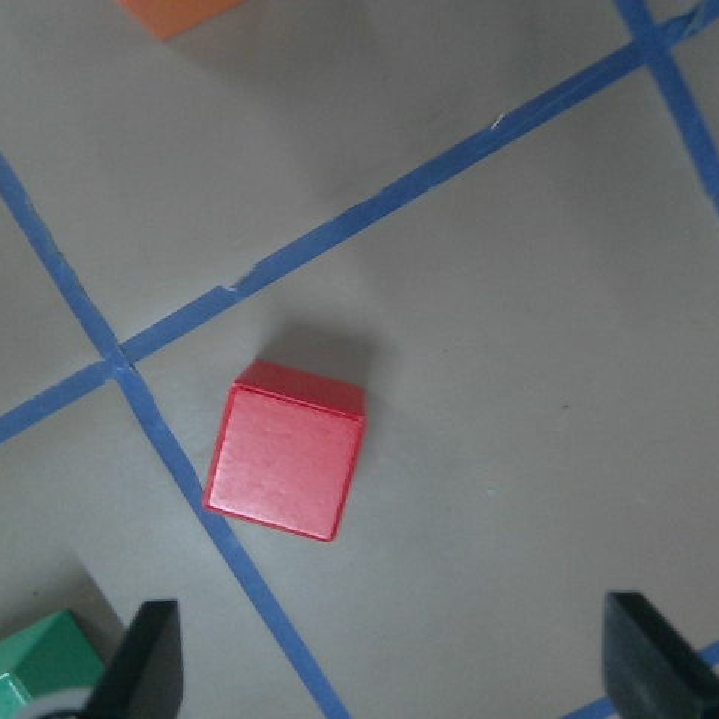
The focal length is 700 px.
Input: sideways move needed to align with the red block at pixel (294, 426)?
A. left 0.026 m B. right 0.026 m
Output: A
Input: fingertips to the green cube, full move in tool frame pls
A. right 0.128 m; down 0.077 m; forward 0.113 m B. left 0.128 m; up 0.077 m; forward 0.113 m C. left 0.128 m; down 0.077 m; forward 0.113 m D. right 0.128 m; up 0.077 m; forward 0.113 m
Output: C
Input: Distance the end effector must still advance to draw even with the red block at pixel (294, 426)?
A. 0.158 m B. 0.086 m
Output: B
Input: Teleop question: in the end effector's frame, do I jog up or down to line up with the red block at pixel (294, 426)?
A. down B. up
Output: B
